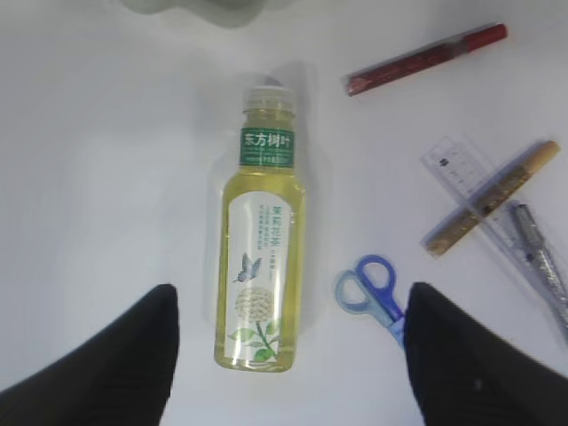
[request] Where in the image do you see the bottle, and how far from the camera (in mm)?
[reply] (260,232), 301 millimeters
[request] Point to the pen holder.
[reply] I'd need a view that shows the pen holder, and this one doesn't.
